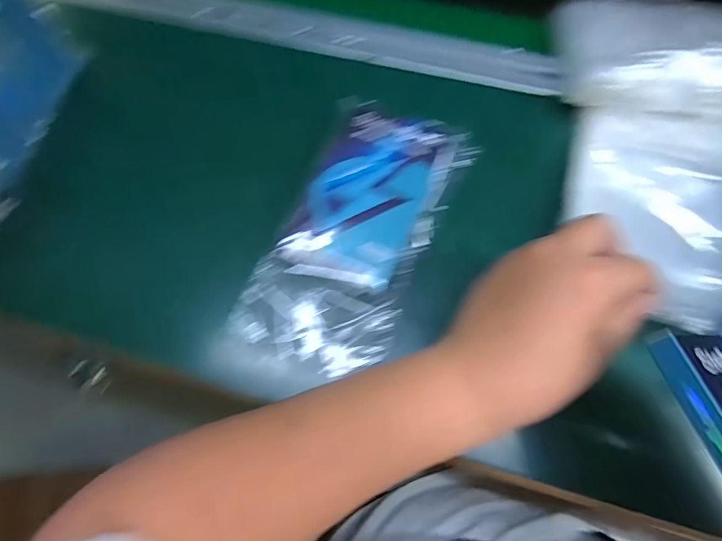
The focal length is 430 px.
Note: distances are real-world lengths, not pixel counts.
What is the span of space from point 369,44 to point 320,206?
18.5 cm

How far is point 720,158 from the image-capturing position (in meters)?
0.318

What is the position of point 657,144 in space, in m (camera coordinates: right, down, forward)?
(0.227, -0.096, 0.332)

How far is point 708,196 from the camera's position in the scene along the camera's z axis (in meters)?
0.314

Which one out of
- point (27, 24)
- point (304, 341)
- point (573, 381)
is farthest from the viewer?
point (27, 24)

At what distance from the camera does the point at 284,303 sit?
0.283 metres

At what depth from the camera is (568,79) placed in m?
0.343

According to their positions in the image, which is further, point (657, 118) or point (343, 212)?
point (657, 118)

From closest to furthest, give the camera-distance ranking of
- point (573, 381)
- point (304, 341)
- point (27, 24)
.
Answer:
point (573, 381) < point (304, 341) < point (27, 24)

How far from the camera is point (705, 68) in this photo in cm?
30.1

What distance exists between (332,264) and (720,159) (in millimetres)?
293

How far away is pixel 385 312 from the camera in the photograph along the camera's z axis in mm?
286

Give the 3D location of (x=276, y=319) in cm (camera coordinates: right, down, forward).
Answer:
(-5.5, 3.1, 27.9)

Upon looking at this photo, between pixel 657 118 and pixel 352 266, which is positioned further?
pixel 657 118

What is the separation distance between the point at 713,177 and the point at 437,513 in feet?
1.040

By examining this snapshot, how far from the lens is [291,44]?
1.300 feet

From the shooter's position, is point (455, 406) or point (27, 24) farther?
point (27, 24)

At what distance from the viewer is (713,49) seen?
30.5 cm

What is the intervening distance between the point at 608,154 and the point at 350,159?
199mm

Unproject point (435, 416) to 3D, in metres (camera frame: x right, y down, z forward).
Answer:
(0.035, 0.069, 0.204)

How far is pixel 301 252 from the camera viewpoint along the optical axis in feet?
0.958

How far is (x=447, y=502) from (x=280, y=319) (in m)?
0.185

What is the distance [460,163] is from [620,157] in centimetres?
12.7
